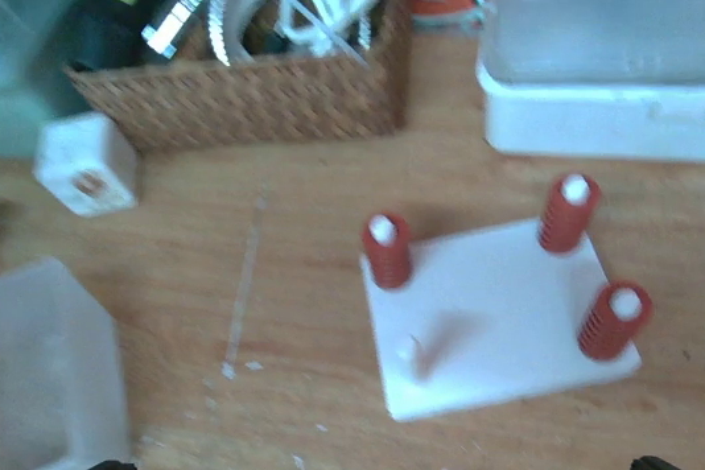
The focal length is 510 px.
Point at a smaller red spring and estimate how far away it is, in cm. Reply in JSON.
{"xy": [621, 312], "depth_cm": 27.4}
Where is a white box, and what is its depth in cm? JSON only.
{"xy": [42, 411], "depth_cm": 36.7}
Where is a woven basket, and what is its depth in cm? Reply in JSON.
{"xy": [180, 104], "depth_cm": 41.1}
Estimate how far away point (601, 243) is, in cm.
37.0
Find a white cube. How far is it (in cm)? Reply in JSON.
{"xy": [86, 163], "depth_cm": 39.6}
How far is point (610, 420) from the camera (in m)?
0.316
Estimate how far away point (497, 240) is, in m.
0.366
